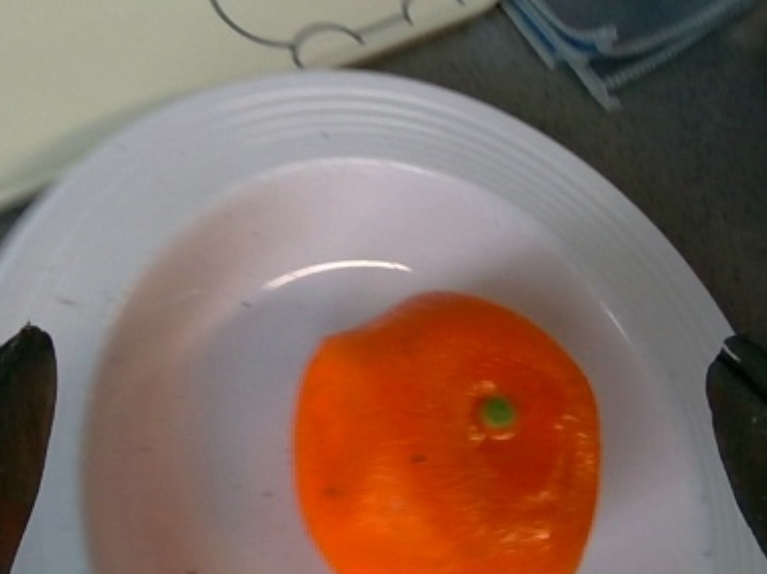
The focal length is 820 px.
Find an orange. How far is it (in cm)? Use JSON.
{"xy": [446, 420], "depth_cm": 17.1}
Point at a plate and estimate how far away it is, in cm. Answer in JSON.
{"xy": [259, 214], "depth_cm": 22.1}
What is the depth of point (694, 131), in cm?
33.0
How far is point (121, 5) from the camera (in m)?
0.274
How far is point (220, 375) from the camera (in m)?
0.209
